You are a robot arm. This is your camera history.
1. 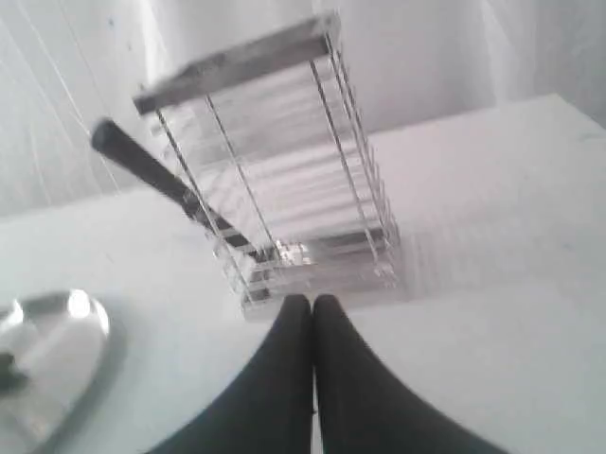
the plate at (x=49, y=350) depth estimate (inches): 19
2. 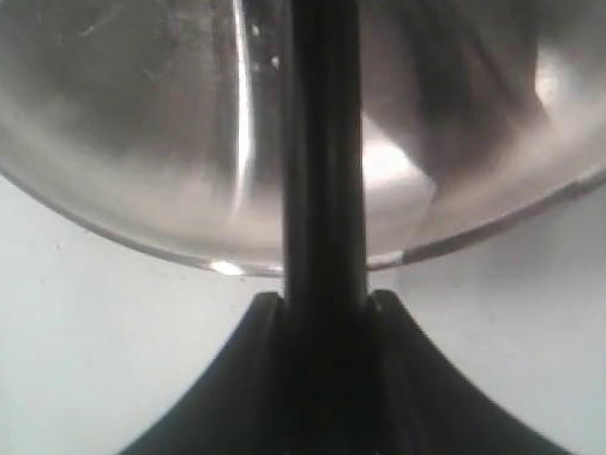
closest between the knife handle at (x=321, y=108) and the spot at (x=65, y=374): knife handle at (x=321, y=108)
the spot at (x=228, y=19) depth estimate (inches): 5
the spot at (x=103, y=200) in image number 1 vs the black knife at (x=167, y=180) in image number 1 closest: black knife at (x=167, y=180) in image number 1
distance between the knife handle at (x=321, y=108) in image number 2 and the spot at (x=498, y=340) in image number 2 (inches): 3
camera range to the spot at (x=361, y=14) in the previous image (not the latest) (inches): 27
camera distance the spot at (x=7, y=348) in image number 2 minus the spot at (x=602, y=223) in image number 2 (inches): 4
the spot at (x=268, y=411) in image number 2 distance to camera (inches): 3
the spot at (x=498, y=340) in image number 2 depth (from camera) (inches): 6
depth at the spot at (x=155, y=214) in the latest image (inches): 6
